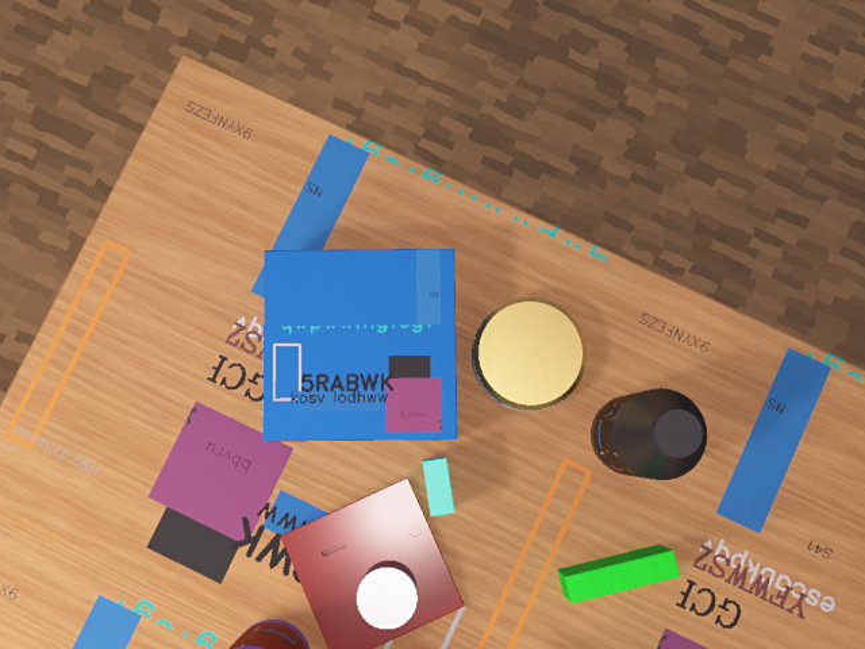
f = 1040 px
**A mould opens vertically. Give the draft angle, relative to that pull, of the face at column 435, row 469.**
90 degrees

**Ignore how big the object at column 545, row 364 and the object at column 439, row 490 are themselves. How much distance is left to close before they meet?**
6cm

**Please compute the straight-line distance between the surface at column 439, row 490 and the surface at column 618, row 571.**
14cm

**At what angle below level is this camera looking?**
83 degrees

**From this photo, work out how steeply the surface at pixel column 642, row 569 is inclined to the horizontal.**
0 degrees

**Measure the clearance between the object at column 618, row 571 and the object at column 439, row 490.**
9cm

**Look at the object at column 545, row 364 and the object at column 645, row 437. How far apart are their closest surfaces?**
3cm

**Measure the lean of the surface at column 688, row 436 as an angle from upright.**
90 degrees

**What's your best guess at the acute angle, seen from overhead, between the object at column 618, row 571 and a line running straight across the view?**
14 degrees

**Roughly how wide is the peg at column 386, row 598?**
4cm

